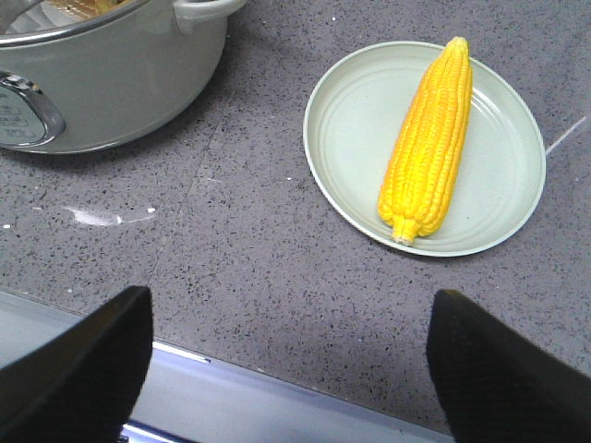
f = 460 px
1. Give the depth of point (389,166) relative to the camera. Tell me briefly.
Point (389,166) sits 13.8 in from the camera.
2. What's the camera depth reading for point (483,139)? Tell me briefly.
The z-distance from the camera to point (483,139) is 15.6 in.
3. More than 30 in between the camera and point (260,145)?
No.
4. For this image, determine the depth of point (25,176). Tell me briefly.
Point (25,176) appears at a camera distance of 13.8 in.
5. Point (334,143) is how far from the camera? Tell me briefly.
Point (334,143) sits 15.0 in from the camera.
